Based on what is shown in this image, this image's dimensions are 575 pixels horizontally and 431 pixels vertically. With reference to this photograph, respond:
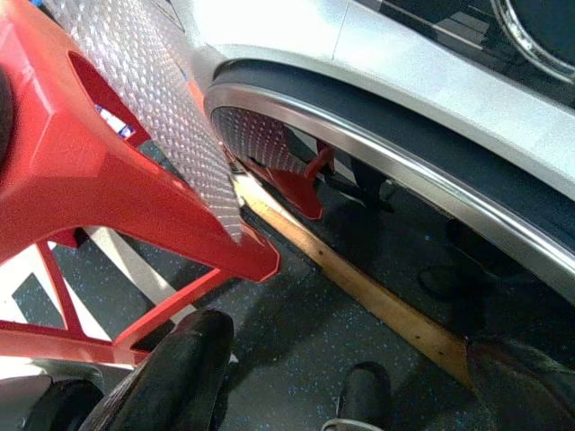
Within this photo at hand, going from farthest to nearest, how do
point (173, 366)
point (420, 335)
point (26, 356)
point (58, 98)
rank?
point (420, 335) > point (26, 356) > point (58, 98) > point (173, 366)

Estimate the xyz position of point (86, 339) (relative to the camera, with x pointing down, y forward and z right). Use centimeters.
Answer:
(16.7, 47.2, -26.3)

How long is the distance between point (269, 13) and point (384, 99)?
0.067 m

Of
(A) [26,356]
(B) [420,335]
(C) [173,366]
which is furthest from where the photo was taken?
(B) [420,335]

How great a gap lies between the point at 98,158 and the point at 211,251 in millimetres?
191

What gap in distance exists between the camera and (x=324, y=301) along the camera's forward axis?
0.629 m

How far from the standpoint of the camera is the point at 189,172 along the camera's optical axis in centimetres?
28.4

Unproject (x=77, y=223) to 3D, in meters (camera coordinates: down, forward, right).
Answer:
(0.009, 0.290, -0.169)

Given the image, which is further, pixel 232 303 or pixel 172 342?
pixel 232 303

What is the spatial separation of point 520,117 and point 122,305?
70.9 centimetres

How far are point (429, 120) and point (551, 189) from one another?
0.177ft

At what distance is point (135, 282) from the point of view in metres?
0.691

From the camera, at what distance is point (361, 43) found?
5.80 inches

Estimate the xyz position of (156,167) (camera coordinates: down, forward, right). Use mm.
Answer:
(-40, 327, -119)

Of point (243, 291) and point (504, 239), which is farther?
point (243, 291)

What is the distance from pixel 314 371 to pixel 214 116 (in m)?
0.468

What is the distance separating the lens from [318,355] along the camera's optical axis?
0.599 meters

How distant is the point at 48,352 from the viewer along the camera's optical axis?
42.0 cm

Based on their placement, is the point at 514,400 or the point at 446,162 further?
the point at 446,162

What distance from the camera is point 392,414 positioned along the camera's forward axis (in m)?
0.560

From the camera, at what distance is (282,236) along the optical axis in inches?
27.02

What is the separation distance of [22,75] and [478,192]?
0.317 m

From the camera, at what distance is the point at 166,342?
75mm
